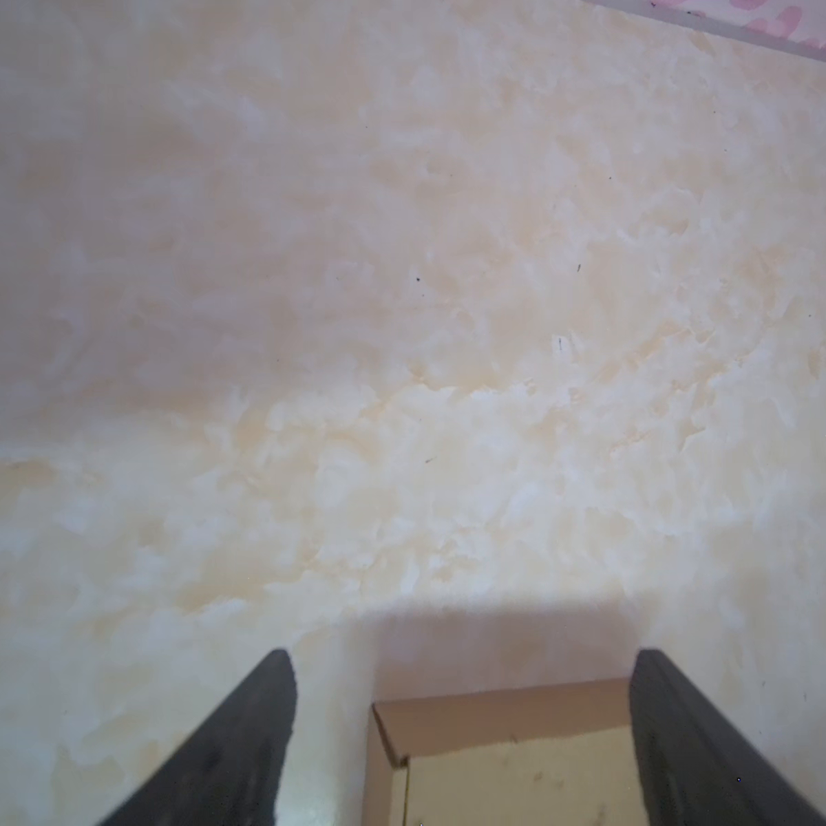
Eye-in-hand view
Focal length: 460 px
### up or down in the picture so the gripper points at the cardboard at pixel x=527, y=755
[A] up
[B] down
[B] down

### left or right for the cardboard
[A] right
[B] left
[A] right

